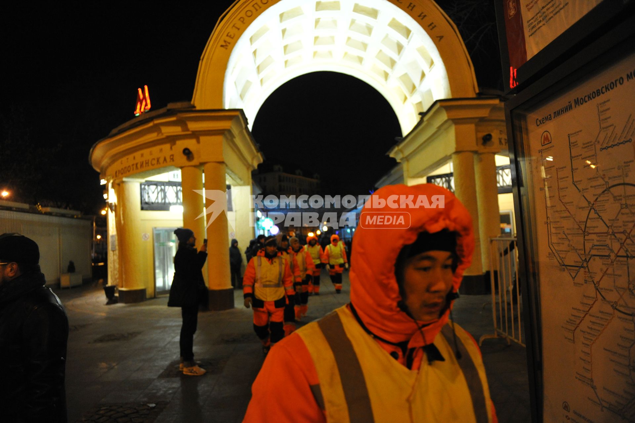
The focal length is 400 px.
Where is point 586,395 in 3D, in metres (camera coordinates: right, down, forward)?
(1.35, 0.92, 2.01)

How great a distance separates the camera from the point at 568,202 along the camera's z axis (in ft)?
6.93

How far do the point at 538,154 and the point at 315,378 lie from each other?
6.00ft

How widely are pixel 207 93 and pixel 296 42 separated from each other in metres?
5.58

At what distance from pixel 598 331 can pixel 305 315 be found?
29.0ft

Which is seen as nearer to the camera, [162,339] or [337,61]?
[162,339]

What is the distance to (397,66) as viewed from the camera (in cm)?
1571

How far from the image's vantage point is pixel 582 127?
6.55ft

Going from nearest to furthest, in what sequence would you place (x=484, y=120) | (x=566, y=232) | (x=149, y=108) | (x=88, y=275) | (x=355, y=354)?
(x=355, y=354), (x=566, y=232), (x=484, y=120), (x=149, y=108), (x=88, y=275)

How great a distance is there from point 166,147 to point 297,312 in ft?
22.1

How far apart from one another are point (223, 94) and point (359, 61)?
7.47 meters

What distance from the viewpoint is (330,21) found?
48.8ft

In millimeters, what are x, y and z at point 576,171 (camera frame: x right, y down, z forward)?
(1324, -203, 2053)

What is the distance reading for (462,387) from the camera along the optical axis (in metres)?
1.62

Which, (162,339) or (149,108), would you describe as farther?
(149,108)

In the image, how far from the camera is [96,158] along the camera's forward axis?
1659cm

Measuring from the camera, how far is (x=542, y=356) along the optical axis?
233cm

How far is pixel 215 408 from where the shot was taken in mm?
4758

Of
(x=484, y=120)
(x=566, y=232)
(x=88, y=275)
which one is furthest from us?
(x=88, y=275)

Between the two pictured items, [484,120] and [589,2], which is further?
[484,120]

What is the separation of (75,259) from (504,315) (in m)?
22.2

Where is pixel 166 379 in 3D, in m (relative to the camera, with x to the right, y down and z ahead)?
(-2.23, 2.47, 5.91)

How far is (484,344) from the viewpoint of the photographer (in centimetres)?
667
